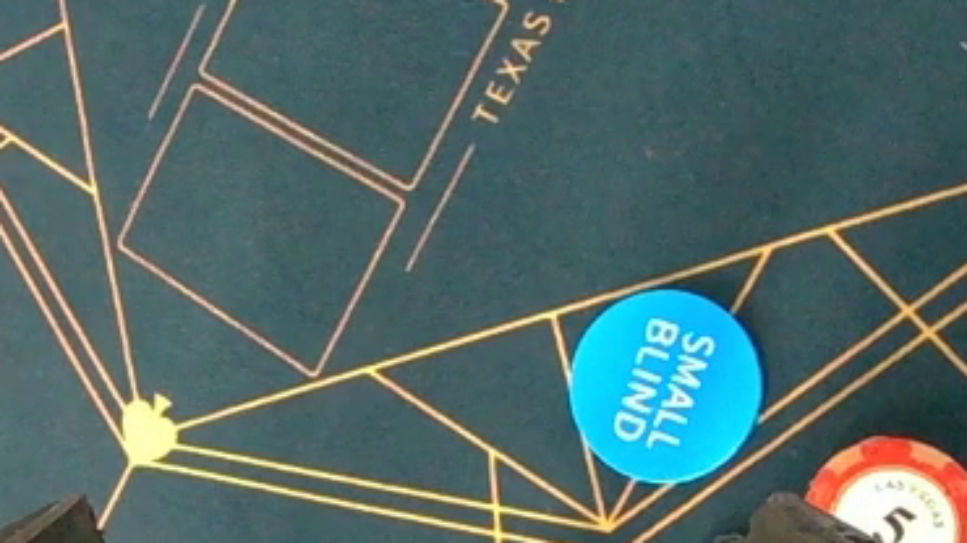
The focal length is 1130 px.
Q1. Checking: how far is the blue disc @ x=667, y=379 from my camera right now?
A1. 29.2cm.

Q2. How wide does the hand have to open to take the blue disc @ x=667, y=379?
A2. About 4.9cm across.

